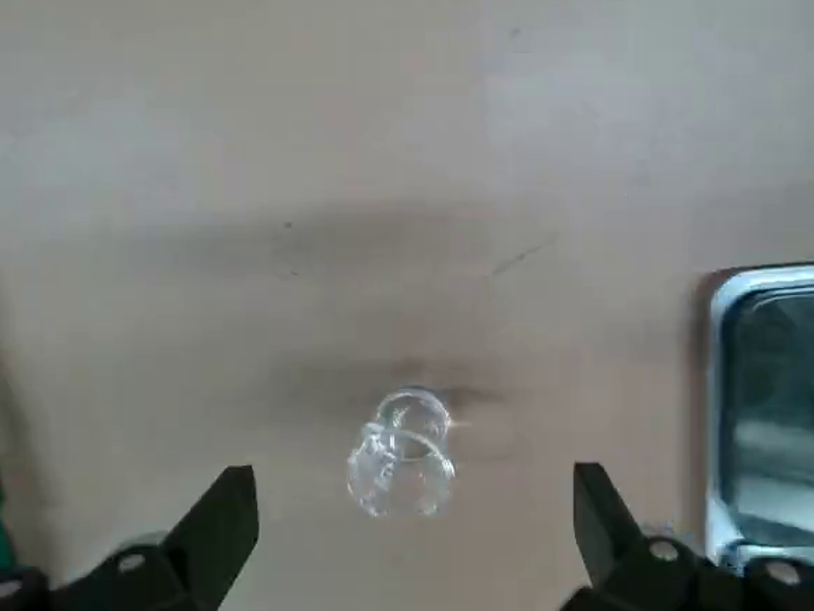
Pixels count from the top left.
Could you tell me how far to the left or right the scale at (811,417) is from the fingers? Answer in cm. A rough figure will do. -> Right by 19 cm
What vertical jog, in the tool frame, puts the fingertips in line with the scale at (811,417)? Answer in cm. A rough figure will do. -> Down by 3 cm
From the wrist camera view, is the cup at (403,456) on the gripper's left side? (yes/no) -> Yes
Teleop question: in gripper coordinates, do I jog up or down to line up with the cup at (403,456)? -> Down
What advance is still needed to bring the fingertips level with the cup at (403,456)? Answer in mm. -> 156 mm
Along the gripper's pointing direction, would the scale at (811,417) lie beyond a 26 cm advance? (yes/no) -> No
